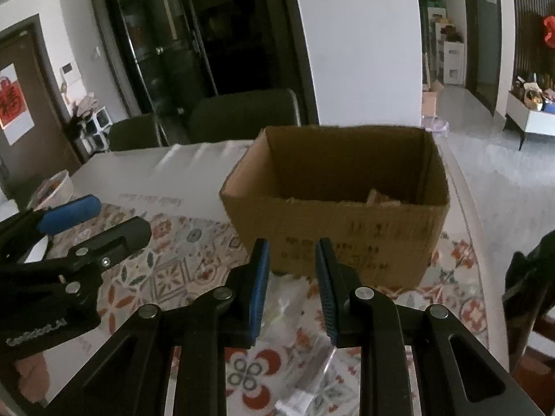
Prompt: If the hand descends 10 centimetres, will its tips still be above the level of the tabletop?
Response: Yes

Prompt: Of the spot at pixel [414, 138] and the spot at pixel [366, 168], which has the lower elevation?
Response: Of the spot at pixel [414, 138] and the spot at pixel [366, 168], the spot at pixel [366, 168] is lower.

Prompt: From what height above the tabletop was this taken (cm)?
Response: The camera is 30.7 centimetres above the tabletop.

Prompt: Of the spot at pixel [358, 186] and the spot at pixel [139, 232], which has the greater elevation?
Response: Of the spot at pixel [358, 186] and the spot at pixel [139, 232], the spot at pixel [139, 232] is higher.

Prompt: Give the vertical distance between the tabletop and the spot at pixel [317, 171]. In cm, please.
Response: Measured up from the tabletop, the spot at pixel [317, 171] is at 8.0 centimetres.

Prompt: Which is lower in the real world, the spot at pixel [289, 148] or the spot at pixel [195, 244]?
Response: The one that's lower is the spot at pixel [195, 244].

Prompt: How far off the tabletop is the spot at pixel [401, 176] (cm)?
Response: Measured up from the tabletop, the spot at pixel [401, 176] is at 7.6 centimetres.

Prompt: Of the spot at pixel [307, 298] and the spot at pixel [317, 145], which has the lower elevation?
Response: Of the spot at pixel [307, 298] and the spot at pixel [317, 145], the spot at pixel [307, 298] is lower.

